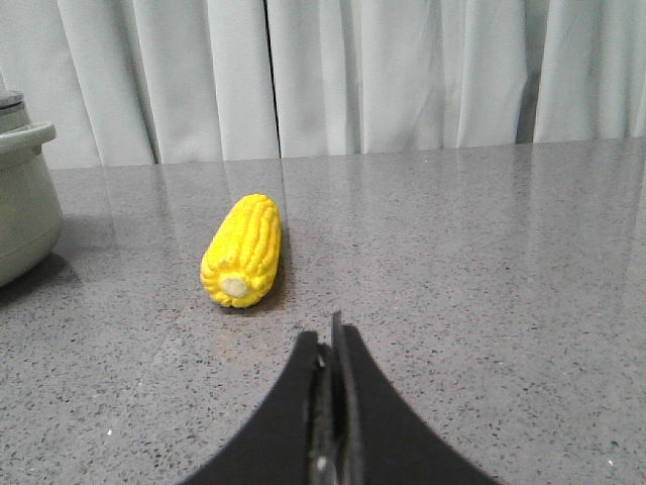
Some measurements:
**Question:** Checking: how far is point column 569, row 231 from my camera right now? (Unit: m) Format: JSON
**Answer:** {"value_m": 0.434}

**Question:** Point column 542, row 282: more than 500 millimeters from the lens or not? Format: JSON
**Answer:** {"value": false}

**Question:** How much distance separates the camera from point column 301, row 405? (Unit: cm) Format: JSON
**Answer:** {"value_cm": 8.1}

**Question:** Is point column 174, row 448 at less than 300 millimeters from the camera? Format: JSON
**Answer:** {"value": true}

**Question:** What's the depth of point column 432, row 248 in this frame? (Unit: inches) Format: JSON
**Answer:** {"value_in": 16.6}

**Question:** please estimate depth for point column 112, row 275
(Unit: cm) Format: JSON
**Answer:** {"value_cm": 41.2}

